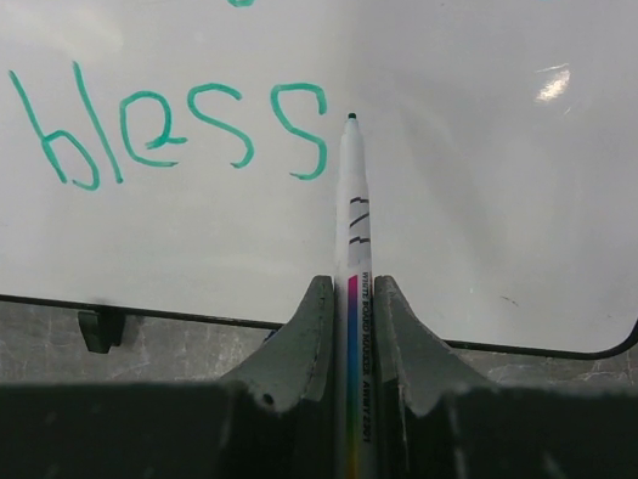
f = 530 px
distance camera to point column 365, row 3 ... 18.8cm
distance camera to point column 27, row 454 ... 3.3cm
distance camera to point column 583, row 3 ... 17.1cm
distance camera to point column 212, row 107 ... 23.1cm
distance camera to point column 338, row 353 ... 11.5cm
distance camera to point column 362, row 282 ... 13.2cm
